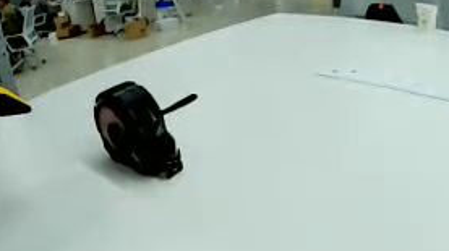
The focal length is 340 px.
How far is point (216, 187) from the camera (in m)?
0.311
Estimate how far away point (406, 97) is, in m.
0.438
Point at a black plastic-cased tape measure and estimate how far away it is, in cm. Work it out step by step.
Pixel: (128, 117)
Opposite edges: (132, 167), (148, 91)
Size in pixels = √((148 − 132)² + (167 − 91)²) = 78 px
Real size ≈ 8.1 cm
Distance from the camera = focal length × real size ÷ size in pixels = 340 × 8.1 ÷ 78 = 35.3 cm
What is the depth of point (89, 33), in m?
5.129
